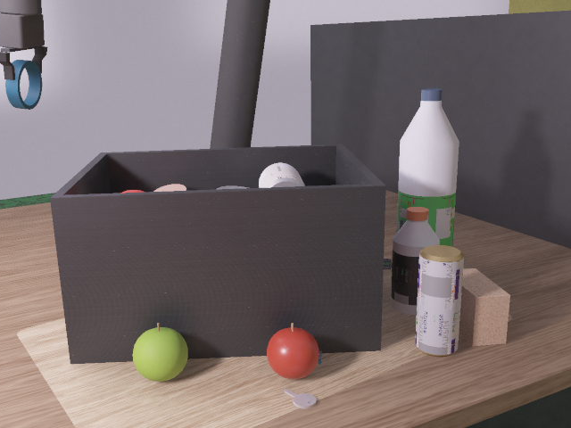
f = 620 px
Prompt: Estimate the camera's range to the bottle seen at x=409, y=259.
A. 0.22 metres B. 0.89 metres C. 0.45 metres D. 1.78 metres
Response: B

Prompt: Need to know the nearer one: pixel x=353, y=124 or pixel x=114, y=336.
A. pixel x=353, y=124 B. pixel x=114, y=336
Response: B

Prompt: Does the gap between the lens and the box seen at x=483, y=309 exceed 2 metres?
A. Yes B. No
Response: B

